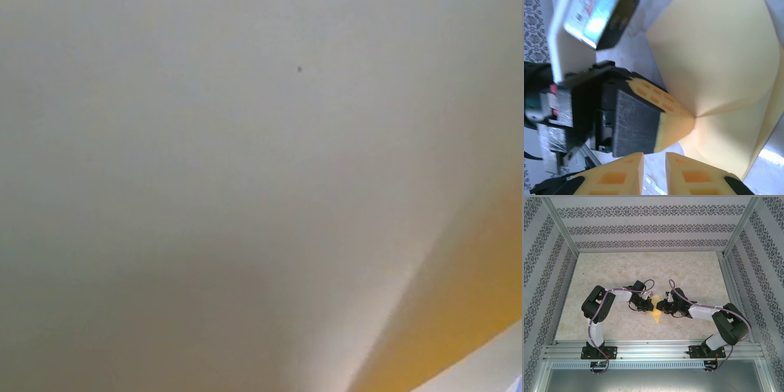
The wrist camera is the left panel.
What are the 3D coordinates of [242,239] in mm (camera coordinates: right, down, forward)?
(-2, 4, 69)

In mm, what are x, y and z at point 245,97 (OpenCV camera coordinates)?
(-1, -9, 64)

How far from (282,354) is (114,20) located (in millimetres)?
43

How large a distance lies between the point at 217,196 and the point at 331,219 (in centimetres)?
1.7

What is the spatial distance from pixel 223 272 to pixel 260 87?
0.72 inches

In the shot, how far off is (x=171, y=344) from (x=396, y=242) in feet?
0.11

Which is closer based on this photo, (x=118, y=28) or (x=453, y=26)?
(x=118, y=28)

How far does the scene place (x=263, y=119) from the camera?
66 millimetres

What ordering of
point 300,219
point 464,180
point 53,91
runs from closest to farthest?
1. point 53,91
2. point 300,219
3. point 464,180

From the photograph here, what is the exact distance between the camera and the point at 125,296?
62 millimetres

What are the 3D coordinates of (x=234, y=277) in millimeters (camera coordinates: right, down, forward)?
(-3, 8, 70)

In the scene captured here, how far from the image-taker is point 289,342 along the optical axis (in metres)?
0.08

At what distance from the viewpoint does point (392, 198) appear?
0.08 metres

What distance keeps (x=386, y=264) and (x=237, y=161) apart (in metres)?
0.03

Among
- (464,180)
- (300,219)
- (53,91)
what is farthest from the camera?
(464,180)

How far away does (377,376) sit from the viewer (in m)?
0.10

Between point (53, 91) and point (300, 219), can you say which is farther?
point (300, 219)

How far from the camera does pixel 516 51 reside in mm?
93

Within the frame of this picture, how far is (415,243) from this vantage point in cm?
9.1

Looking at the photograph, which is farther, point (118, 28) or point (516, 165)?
point (516, 165)

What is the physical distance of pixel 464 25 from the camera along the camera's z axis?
83 millimetres

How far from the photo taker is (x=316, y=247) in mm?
77
